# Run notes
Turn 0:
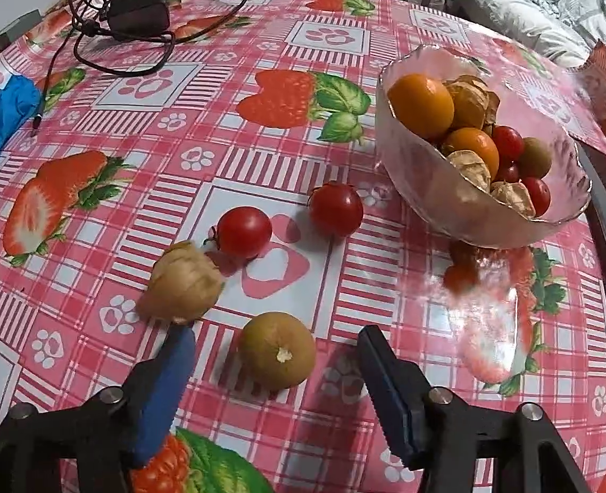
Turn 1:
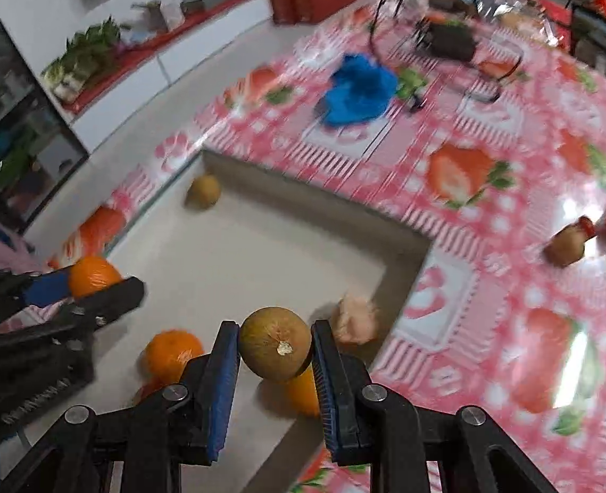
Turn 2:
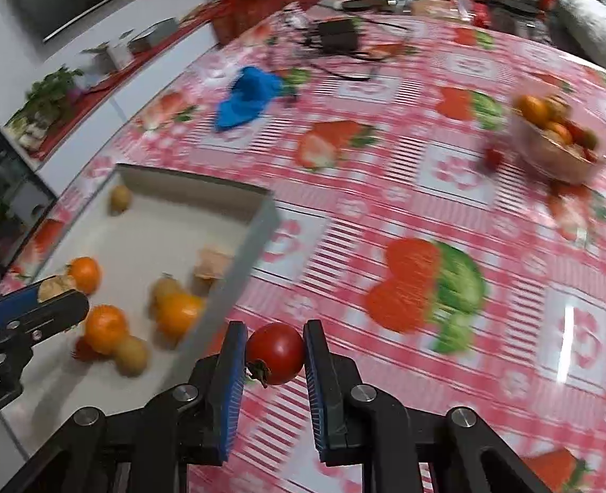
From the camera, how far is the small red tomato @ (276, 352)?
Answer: 4 in.
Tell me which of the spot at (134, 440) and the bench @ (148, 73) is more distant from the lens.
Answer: The bench @ (148, 73).
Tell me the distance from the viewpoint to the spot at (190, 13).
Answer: 74 in.
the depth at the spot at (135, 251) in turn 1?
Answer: 10 in.
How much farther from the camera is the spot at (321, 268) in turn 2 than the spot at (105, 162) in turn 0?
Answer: 3 in.
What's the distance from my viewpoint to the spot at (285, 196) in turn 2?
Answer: 11 in.
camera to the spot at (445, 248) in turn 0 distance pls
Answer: 6 in.
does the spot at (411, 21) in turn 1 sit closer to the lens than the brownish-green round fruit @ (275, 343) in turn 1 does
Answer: Nope.
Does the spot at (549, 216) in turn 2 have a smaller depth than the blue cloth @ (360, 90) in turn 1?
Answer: Yep.
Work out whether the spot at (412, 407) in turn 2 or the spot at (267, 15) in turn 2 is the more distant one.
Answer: The spot at (267, 15) in turn 2.
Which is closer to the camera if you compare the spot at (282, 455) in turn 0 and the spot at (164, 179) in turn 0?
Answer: The spot at (282, 455) in turn 0.
